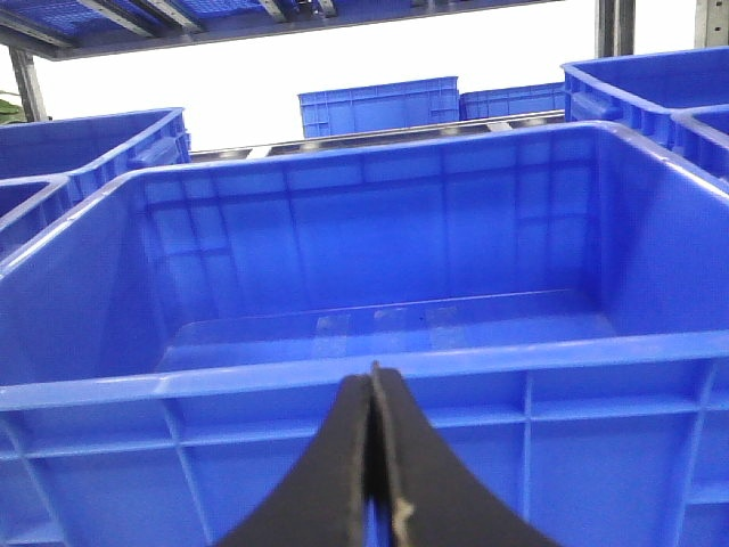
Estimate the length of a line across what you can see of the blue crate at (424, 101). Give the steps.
Real span ≈ 40.1 cm
Edge pixels: (302, 116), (458, 98)
Apparent span = √((458 - 302)² + (116 - 98)²) = 157 px
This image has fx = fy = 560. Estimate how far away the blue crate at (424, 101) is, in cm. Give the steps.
Depth = focal length · real span / apparent span = 560 · 40.1 / 157 = 143.0 cm
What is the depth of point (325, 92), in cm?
142.5
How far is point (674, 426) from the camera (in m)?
0.214
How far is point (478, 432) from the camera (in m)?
0.217
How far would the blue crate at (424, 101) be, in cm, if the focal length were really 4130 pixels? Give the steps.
Depth = focal length · real span / apparent span = 4130 · 40.1 / 157 = 1054.9 cm
